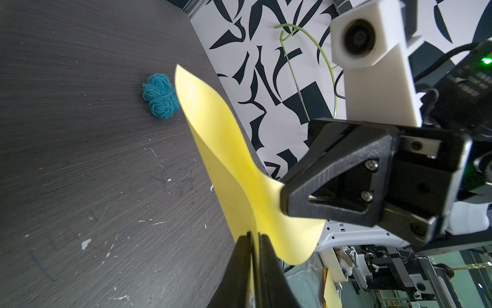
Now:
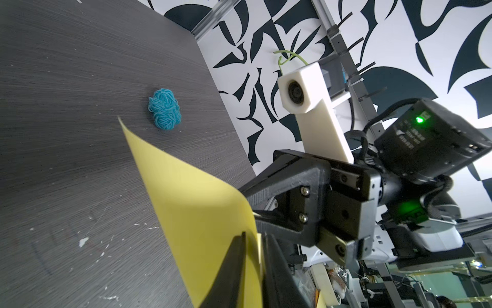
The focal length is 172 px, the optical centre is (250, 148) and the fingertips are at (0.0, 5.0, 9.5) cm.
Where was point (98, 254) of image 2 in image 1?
[103, 255]
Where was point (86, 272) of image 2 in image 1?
[92, 274]
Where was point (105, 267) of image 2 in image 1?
[113, 268]
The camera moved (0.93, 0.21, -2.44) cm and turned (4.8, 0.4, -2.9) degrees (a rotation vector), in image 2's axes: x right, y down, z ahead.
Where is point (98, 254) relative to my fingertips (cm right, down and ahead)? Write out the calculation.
Same point in image 1: (103, 255)
Lens distortion: small
With the camera's turn undone = (103, 255) rotated by (-4.8, -0.4, 2.9) degrees = (86, 269)
Parallax in y = 269 - 254 = 15 px
Pixels from centre = 269 - 148 = 121 px
Depth = (focal length · move down - pixels from centre · move ahead) / parallax = (172 · 0.21 - 121 · (-2.44)) / 15 = (36.12 - (-295.24)) / 15 = 331.36 / 15 = 22.1 cm
Right of the camera ≈ -19.7 cm
Down from the camera ≈ 12.8 cm
From the fingertips = (right, down, depth) - fingertips = (-19.7, 12.8, 22.1) - (0.0, 5.0, 9.5) = (-19.7, 7.8, 12.6) cm
Would the fingertips close on that exact spot? no
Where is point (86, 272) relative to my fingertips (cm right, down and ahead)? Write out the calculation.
Same point in image 1: (92, 274)
Lens distortion: small
With the camera's turn undone = (92, 274) rotated by (-4.8, -0.4, 2.9) degrees = (72, 290)
Parallax in y = 290 - 272 = 18 px
Pixels from centre = 290 - 148 = 142 px
Depth = (focal length · move down - pixels from centre · move ahead) / parallax = (172 · 0.21 - 142 · (-2.44)) / 18 = (36.12 - (-346.48)) / 18 = 382.6 / 18 = 21.3 cm
Right of the camera ≈ -20.4 cm
Down from the camera ≈ 14.4 cm
From the fingertips = (right, down, depth) - fingertips = (-20.4, 14.4, 21.3) - (0.0, 5.0, 9.5) = (-20.4, 9.4, 11.8) cm
Would the fingertips close on that exact spot? no
